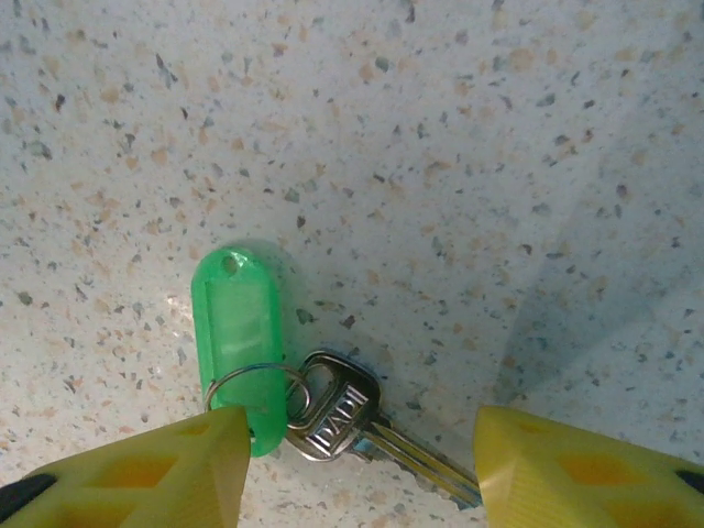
Query: After applying np.flipud to the image, which would appear higher, the translucent green plastic key tag at 237,331 or the silver metal key at 342,418?
Result: the silver metal key
Query: To look directly at the translucent green plastic key tag at 237,331, should a person facing the camera head-on turn left or right?
Result: right
